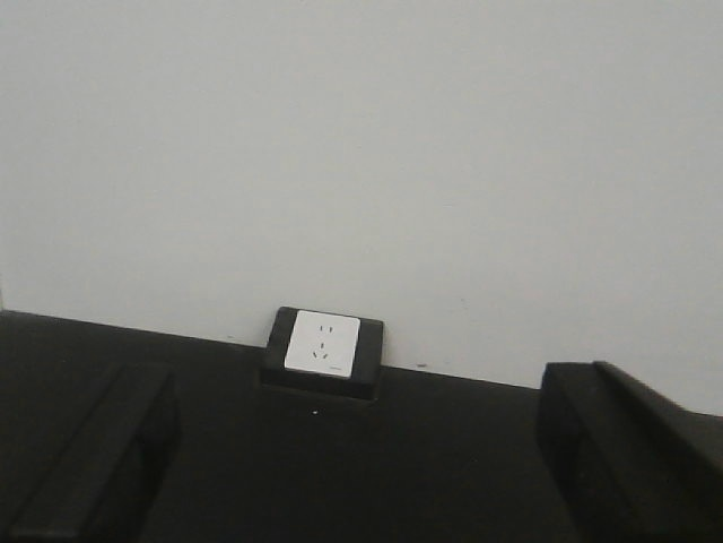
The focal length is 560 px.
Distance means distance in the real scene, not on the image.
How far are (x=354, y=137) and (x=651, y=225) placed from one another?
15.12 inches

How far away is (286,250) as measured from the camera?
2.505ft

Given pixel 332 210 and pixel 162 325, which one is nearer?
pixel 332 210

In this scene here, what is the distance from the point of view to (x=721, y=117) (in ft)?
2.137

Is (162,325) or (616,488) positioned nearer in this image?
(616,488)

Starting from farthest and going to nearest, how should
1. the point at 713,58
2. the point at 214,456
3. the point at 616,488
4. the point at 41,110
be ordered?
the point at 41,110 > the point at 713,58 > the point at 214,456 > the point at 616,488

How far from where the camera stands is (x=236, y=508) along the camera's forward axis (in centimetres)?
51.9

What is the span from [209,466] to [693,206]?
62.9cm

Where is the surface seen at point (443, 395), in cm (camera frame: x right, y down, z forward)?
(10.8, 18.5, 73.4)

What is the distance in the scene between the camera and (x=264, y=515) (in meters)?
0.514

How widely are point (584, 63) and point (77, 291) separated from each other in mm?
745

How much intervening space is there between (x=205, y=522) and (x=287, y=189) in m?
0.402

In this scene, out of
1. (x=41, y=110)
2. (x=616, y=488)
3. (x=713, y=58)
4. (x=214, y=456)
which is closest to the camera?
(x=616, y=488)

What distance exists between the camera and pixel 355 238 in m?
0.746

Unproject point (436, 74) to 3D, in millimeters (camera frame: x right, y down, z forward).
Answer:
(91, -216, 674)

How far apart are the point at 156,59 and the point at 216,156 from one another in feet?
0.452

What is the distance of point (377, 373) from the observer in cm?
73.2

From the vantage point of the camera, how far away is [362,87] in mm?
689

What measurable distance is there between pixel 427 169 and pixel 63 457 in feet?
2.134

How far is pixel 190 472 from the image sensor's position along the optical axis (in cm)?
55.7

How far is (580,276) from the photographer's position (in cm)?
72.6

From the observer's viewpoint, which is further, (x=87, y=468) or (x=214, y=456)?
(x=214, y=456)

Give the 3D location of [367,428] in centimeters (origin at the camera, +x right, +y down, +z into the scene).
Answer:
(0.8, 20.3, 65.2)
